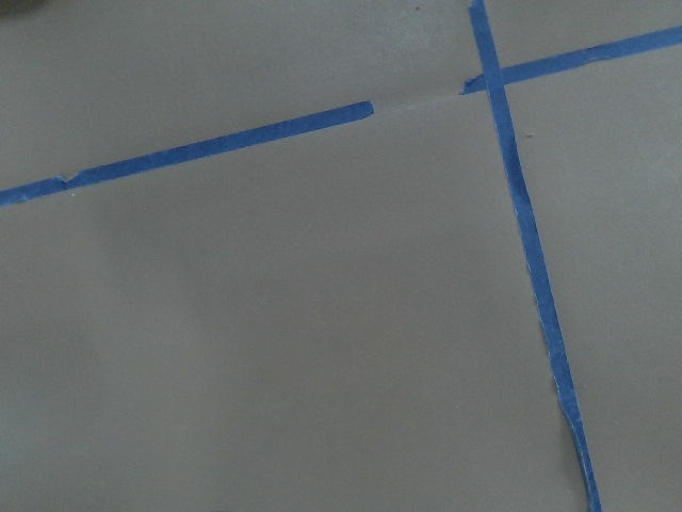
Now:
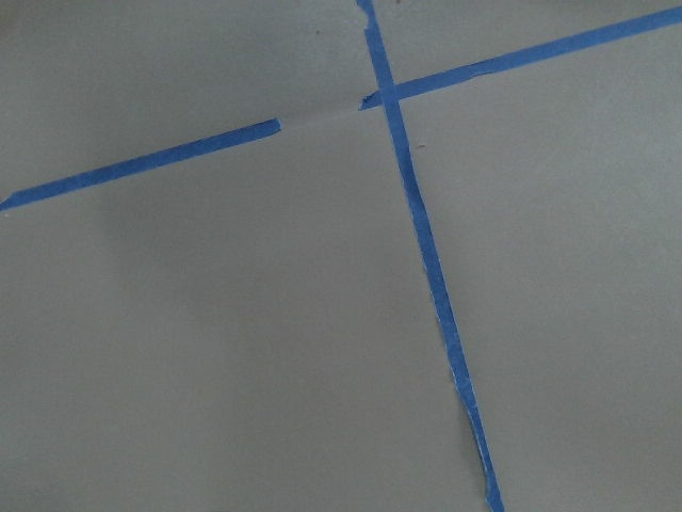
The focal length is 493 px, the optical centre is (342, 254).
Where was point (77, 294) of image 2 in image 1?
[147, 283]
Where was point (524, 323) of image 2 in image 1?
[636, 332]
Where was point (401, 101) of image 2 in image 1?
[507, 86]
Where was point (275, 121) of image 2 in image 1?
[368, 103]
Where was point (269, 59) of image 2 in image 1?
[363, 36]
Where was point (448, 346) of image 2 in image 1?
[551, 354]
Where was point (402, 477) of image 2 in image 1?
[496, 494]
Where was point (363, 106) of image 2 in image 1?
[466, 90]
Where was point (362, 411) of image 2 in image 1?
[455, 421]
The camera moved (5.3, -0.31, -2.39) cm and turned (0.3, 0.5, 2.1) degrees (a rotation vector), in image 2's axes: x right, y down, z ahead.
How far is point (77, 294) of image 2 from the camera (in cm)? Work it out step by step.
Same point in image 1: (147, 283)
Lens distortion: small
Corrected for the turn = (147, 283) rotated by (-0.3, -0.5, -2.1) degrees = (143, 293)
Disparity in x = 143 - 77 = 66 px
Pixels from centre = 143 - 342 = -199 px
Depth = (focal length × move right - pixels from centre × move ahead) / disparity = (493 × 5.3 - (-199) × (-2.39)) / 66 = (2612.9 - 475.61) / 66 = 2137.29 / 66 = 32.4 cm
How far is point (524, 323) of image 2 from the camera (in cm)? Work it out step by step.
Same point in image 1: (636, 332)
Lens distortion: small
Corrected for the turn = (636, 332) rotated by (-0.3, -0.5, -2.1) degrees = (633, 324)
Disparity in x = 633 - 524 = 109 px
Pixels from centre = 633 - 342 = 291 px
Depth = (focal length × move right - pixels from centre × move ahead) / disparity = (493 × 5.3 - 291 × (-2.39)) / 109 = (2612.9 - (-695.49)) / 109 = 3308.39 / 109 = 30.4 cm
